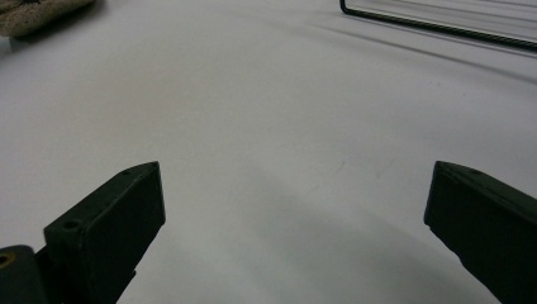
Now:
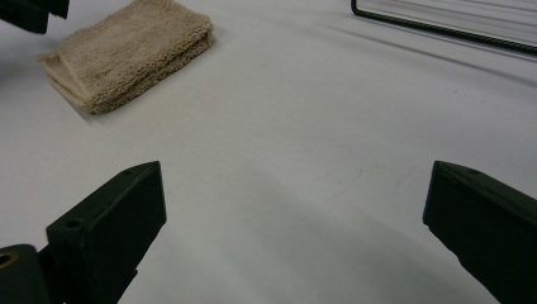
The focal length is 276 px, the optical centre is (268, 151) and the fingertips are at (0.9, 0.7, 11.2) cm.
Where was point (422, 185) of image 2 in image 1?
[405, 177]
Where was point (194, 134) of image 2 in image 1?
[185, 132]
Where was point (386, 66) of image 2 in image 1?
[374, 62]
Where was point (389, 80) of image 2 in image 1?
[376, 76]
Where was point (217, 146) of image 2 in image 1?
[207, 142]
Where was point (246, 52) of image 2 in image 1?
[236, 52]
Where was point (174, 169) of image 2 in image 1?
[166, 165]
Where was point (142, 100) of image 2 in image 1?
[135, 101]
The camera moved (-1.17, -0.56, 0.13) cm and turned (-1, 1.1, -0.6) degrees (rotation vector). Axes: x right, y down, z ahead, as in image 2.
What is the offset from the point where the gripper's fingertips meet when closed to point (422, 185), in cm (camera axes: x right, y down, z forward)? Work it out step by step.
Match in image 1: (405, 177)
Lens distortion: small
Corrected for the turn = (405, 177) rotated by (1, -1.1, 0.6) degrees = (398, 173)
Disparity in x = 398 − 422 = -24 px
Pixels from centre = 398 − 268 = 130 px
Depth = (focal length × move right − pixels from centre × move ahead) / disparity = (276 × (-1.17) − 130 × 0.13) / (-24) = (-322.92 − 16.9) / (-24) = -339.82 / (-24) = 14.2 cm
Right of the camera = (x − centre x) × depth / focal length = (422 − 268) × 14.2 / 276 = 7.9 cm
Down from the camera = (y − centre y) × depth / focal length = (185 − 151) × 14.2 / 276 = 1.7 cm
Offset = (right, down, depth) − fingertips = (7.9, 1.7, 14.2) − (0.9, 0.7, 11.2) = (7.0, 1.0, 3.0) cm
If I closed now, would that point be between the fingertips? no
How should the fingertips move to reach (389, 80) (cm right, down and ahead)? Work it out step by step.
Match in image 1: (376, 76)
Lens distortion: small
Corrected for the turn = (376, 76) rotated by (1, -1.1, 0.6) degrees = (371, 72)
Disparity in x = 371 − 389 = -18 px
Pixels from centre = 371 − 268 = 103 px
Depth = (focal length × move right − pixels from centre × move ahead) / disparity = (276 × (-1.17) − 103 × 0.13) / (-18) = (-322.92 − 13.39) / (-18) = -336.31 / (-18) = 18.7 cm
Right of the camera = (x − centre x) × depth / focal length = (389 − 268) × 18.7 / 276 = 8.2 cm
Down from the camera = (y − centre y) × depth / focal length = (80 − 151) × 18.7 / 276 = -4.8 cm
Offset = (right, down, depth) − fingertips = (8.2, -4.8, 18.7) − (0.9, 0.7, 11.2) = (7.3, -5.5, 7.5) cm
If I closed now, would that point be between the fingertips? no
